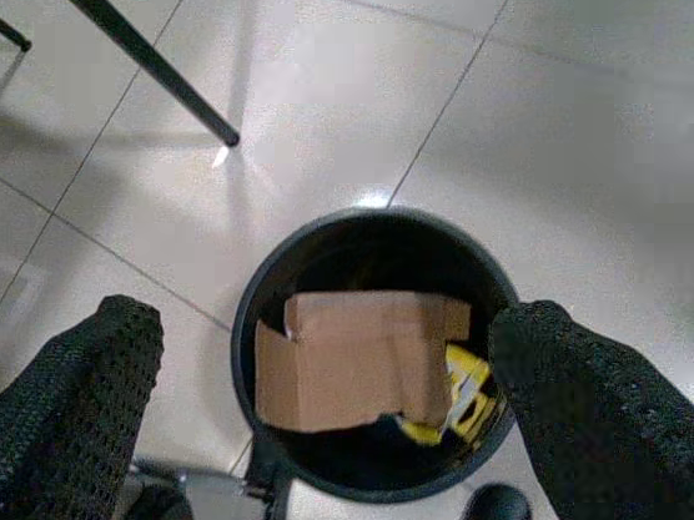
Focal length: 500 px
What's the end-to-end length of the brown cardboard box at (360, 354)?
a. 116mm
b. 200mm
b
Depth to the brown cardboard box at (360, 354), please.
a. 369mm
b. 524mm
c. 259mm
b
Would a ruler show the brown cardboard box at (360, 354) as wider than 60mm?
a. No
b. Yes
b
